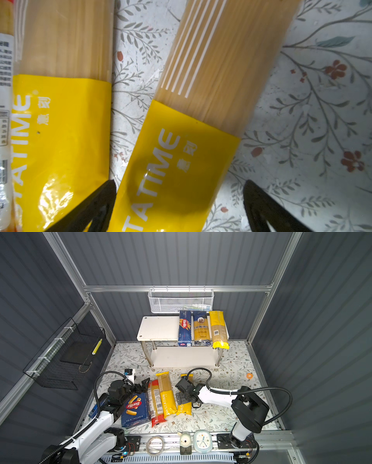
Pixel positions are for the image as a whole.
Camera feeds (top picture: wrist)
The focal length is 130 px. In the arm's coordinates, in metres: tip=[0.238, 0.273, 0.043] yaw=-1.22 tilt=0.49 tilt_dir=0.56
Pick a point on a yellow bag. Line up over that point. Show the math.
Yellow bag: at (201, 120)
Where the gripper would land: (178, 184)
Offset right in the image ≈ 0.017 m
Offset up in the image ≈ 0.045 m
Image right, in the arm's axes = (cos(yaw), sin(yaw)) = (cos(-1.22), sin(-1.22)) = (0.344, -0.939)
Image up, in the arm's axes = (-sin(yaw), cos(yaw)) = (0.939, 0.344)
Move = offset right × image right + offset up × image up = 0.017 × (0.344, -0.939) + 0.045 × (0.939, 0.344) = (0.048, 0.000) m
Goal = tip + move = (0.238, 0.273) + (0.048, 0.000) = (0.286, 0.273) m
Length of the move = √(0.048² + 0.000²) = 0.048 m
Already lined up (within 0.02 m)? 0.048 ≥ 0.02, so no
